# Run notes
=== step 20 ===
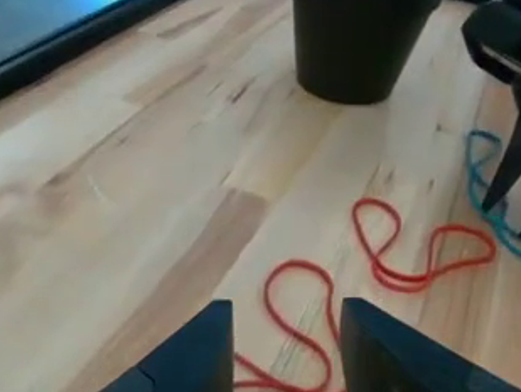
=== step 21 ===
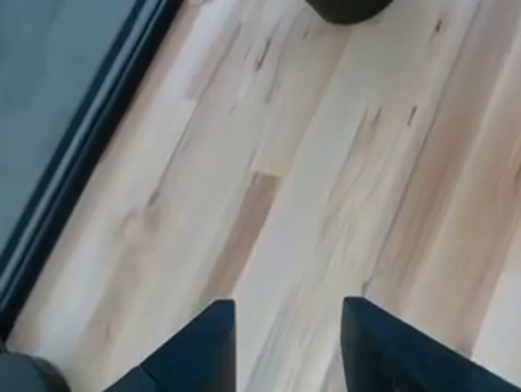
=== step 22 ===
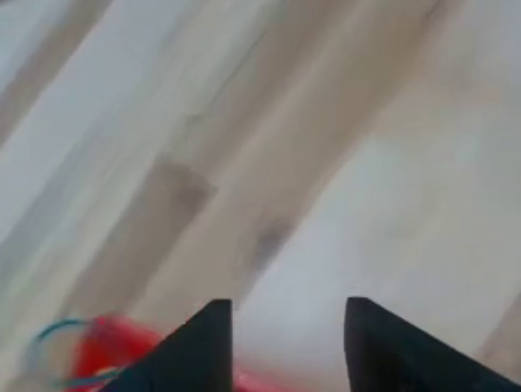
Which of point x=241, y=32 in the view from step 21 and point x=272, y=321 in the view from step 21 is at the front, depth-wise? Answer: point x=272, y=321 in the view from step 21
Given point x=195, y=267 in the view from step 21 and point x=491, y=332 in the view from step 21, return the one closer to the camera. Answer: point x=491, y=332 in the view from step 21
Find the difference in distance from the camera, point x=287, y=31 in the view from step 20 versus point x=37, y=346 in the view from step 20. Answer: 12.4 inches
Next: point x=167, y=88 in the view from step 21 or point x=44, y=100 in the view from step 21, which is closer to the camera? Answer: point x=167, y=88 in the view from step 21
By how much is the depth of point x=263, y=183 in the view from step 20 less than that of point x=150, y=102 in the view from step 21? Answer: 8.6 inches
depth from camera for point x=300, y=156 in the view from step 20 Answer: 15.0 inches
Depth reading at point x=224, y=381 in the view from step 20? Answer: 3.2 inches
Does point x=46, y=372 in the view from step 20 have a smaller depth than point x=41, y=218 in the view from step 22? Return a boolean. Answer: true
